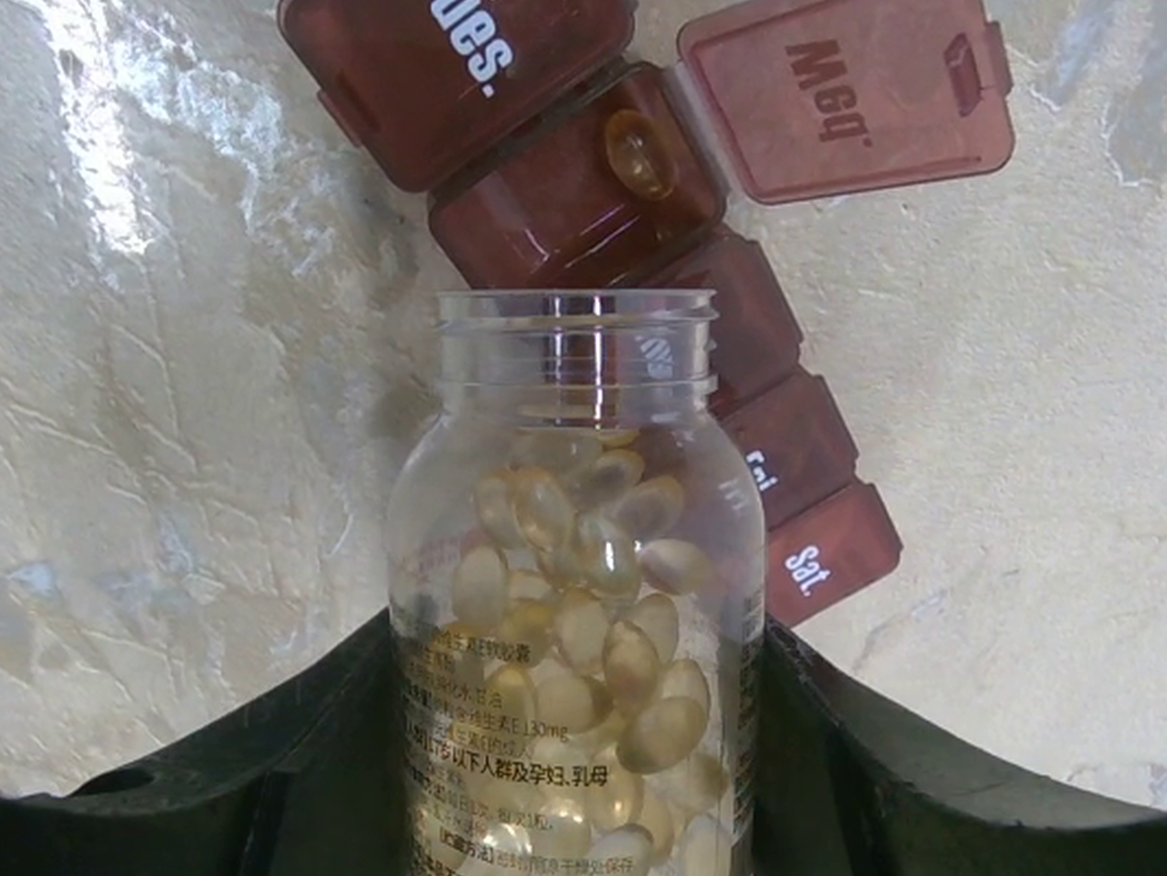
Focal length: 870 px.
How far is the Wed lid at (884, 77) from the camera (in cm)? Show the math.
Real span: about 4.0 cm
Endpoints: (693, 106), (1005, 59)
Apparent span = sqrt((1005 - 693)^2 + (106 - 59)^2) = 316 px
Depth = focal length * real span / apparent span = 870 * 4.0 / 316 = 11.0 cm
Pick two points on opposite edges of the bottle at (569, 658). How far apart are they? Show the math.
Real span: about 4.6 cm
Endpoints: (399, 658), (756, 658)
Apparent span = 756 - 399 = 357 px
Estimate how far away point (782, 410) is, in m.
0.15
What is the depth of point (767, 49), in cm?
10.5
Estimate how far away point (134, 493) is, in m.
0.16
